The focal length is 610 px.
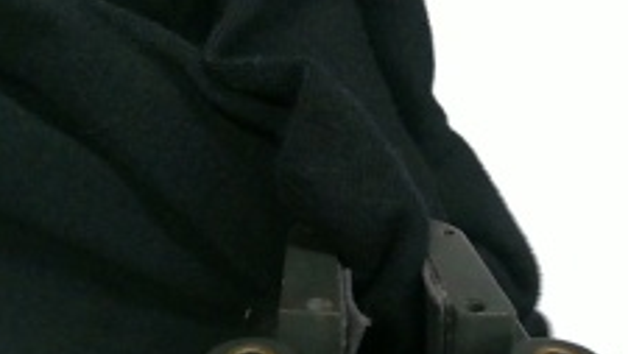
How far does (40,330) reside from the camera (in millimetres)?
107

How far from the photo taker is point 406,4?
117 millimetres

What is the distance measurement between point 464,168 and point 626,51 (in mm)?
179

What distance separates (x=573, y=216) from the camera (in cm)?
22.0

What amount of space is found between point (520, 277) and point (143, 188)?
0.089 m

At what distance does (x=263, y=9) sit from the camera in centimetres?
10.9

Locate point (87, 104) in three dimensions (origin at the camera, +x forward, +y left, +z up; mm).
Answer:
(98, 36, 11)

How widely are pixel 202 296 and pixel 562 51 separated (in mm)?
214

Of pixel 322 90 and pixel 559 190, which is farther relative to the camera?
pixel 559 190

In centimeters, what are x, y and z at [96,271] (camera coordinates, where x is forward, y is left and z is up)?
(10.5, 3.8, -1.7)

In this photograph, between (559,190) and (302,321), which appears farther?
(559,190)

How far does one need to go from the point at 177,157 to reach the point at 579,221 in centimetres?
16.8

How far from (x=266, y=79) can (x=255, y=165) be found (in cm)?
1.7

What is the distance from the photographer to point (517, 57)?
0.255 m

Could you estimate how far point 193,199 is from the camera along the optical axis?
0.340ft

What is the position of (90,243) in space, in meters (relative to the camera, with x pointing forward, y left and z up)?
(0.097, 0.036, -0.011)

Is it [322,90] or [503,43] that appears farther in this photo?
[503,43]

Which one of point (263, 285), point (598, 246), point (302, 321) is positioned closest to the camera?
point (302, 321)

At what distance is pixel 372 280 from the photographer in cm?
9.5

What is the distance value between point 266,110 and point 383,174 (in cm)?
2.5

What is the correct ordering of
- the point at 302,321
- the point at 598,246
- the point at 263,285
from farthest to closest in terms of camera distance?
the point at 598,246
the point at 263,285
the point at 302,321

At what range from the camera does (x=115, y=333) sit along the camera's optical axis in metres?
0.108

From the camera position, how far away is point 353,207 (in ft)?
0.308
